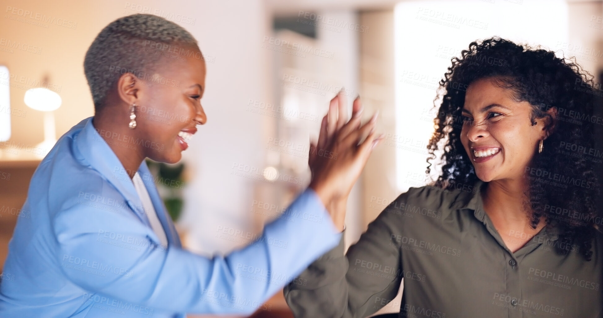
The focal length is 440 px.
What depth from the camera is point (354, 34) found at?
154 inches

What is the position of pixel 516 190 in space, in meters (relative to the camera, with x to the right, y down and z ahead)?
(0.64, 0.09, 1.31)

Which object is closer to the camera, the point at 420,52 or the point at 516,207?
the point at 516,207

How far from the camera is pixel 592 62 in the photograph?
318 centimetres

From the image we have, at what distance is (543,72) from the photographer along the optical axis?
4.20 feet

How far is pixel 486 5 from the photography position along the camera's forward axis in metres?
3.38

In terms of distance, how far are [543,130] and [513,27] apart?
91.1 inches

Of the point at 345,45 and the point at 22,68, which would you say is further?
the point at 345,45

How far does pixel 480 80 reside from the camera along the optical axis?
1.32 m

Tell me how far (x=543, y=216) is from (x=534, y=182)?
0.10 meters

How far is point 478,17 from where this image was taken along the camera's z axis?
3.39 meters

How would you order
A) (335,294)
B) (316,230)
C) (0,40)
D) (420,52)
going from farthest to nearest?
(420,52), (0,40), (335,294), (316,230)

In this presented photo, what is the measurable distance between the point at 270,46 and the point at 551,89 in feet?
9.46

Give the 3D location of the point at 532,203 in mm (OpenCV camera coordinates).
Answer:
(676, 130, 1297)

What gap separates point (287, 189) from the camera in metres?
3.97

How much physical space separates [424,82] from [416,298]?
9.14ft

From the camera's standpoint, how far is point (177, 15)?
3586 millimetres

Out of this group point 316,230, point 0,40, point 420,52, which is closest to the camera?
point 316,230

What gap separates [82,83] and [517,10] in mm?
3026

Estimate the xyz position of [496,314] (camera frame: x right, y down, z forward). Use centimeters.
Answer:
(53, 42, 120)

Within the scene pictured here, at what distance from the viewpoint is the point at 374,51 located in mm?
3871

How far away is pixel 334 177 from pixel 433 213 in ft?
1.97

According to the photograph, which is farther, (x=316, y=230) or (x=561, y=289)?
(x=561, y=289)
